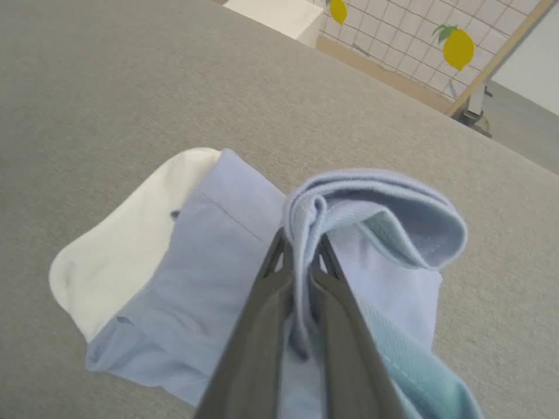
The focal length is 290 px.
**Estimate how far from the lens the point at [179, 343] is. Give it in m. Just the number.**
0.211

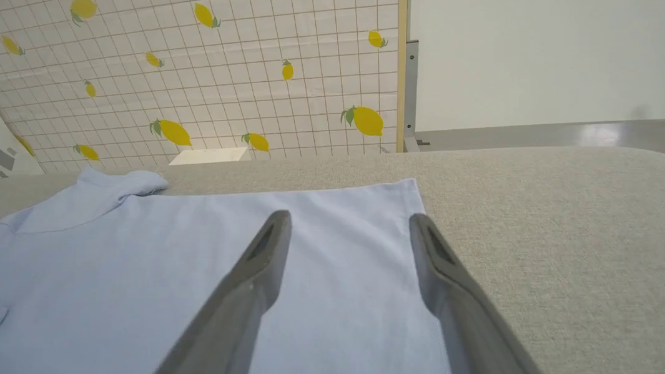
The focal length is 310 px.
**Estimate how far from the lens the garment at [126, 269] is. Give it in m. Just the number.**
0.260

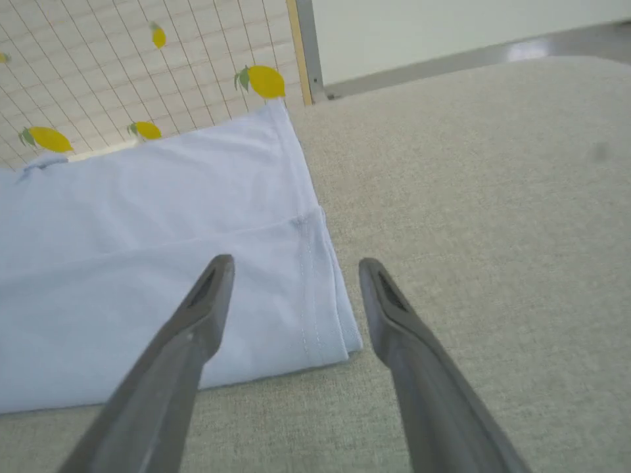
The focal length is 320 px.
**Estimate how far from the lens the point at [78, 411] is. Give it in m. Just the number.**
0.159

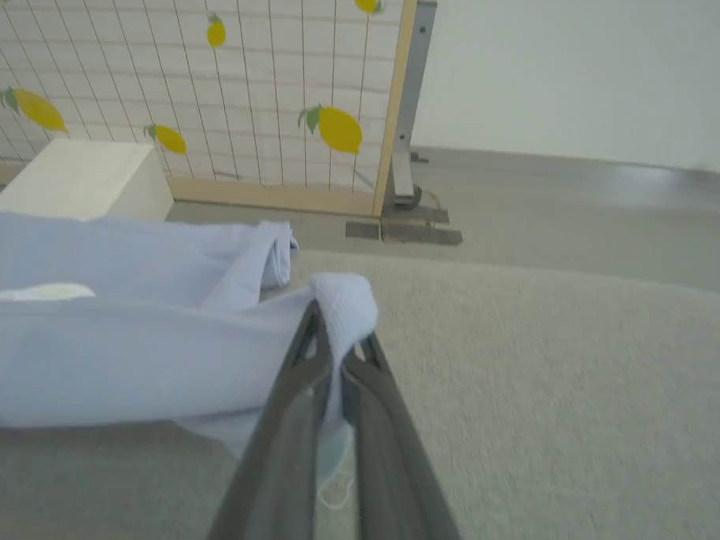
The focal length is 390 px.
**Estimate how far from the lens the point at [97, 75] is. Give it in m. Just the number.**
0.646

